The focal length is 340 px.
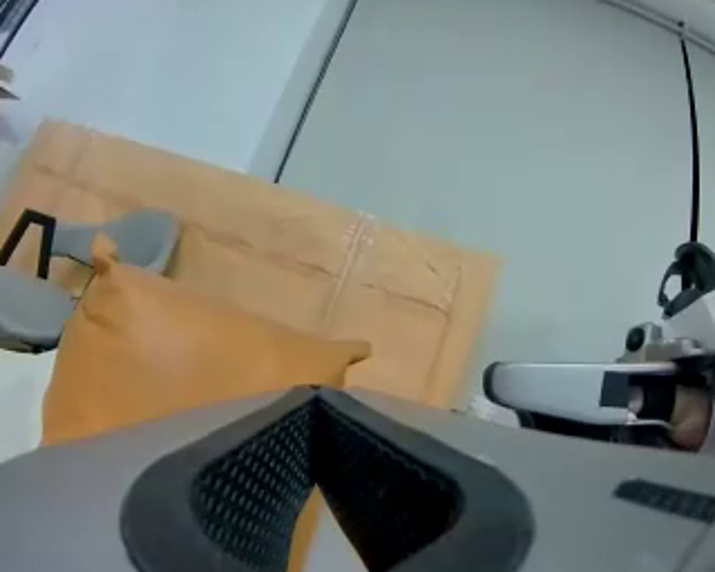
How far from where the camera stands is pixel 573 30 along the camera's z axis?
1.183 metres

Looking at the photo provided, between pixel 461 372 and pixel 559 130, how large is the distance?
101.2 centimetres

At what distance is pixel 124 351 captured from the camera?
0.832 ft

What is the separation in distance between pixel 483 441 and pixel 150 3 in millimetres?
2104

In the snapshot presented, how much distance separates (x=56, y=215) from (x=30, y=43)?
1588 mm

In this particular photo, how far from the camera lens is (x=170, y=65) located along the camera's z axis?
1.107m

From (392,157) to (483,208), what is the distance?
0.390 m

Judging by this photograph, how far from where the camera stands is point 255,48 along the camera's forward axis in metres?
1.079

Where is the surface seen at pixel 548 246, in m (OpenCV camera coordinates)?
(0.693, -0.123, 1.160)

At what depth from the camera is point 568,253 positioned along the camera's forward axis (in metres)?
1.154

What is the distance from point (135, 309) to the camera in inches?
10.66

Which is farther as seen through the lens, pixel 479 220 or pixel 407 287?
pixel 479 220

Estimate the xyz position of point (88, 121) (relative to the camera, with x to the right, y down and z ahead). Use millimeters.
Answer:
(-1215, -712, 1120)

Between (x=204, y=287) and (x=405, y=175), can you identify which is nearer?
(x=204, y=287)

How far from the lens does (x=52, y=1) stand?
123.5cm

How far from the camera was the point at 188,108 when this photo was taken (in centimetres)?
108.2
